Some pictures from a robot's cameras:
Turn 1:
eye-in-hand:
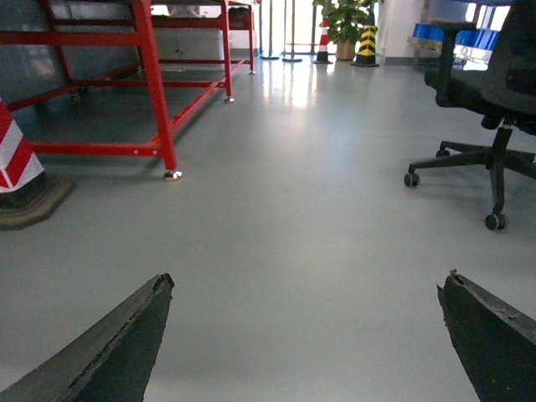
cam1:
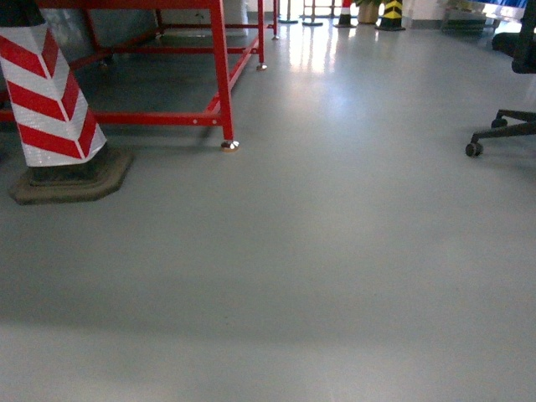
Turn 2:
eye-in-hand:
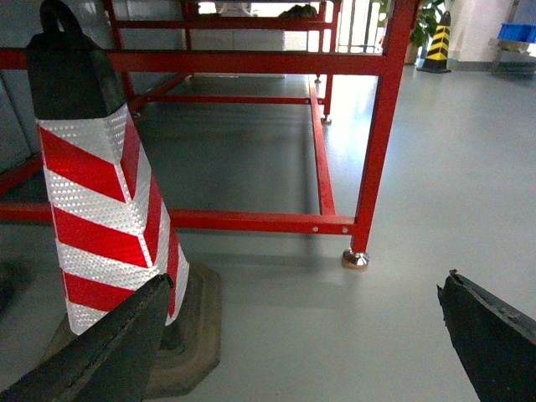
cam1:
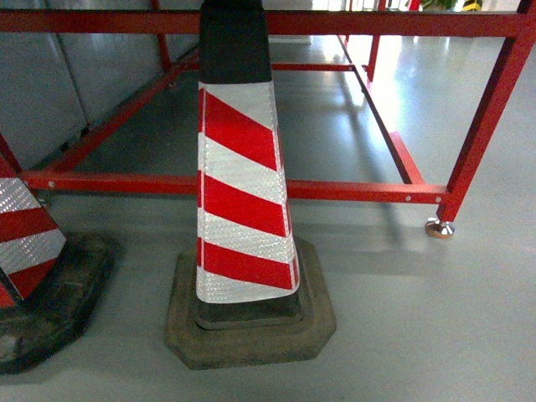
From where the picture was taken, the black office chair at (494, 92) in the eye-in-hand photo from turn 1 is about 41.2 inches away.
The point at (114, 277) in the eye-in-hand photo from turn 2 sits 23.8 inches from the camera.
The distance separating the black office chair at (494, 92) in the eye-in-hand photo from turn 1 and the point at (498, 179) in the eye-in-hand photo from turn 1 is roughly 13.3 inches.
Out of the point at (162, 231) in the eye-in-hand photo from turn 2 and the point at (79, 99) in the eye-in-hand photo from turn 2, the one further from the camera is the point at (162, 231) in the eye-in-hand photo from turn 2.
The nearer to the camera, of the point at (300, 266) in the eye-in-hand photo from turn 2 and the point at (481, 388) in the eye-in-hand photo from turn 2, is the point at (481, 388) in the eye-in-hand photo from turn 2.
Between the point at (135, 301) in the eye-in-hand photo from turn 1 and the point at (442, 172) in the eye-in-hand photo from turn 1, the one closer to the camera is the point at (135, 301) in the eye-in-hand photo from turn 1.
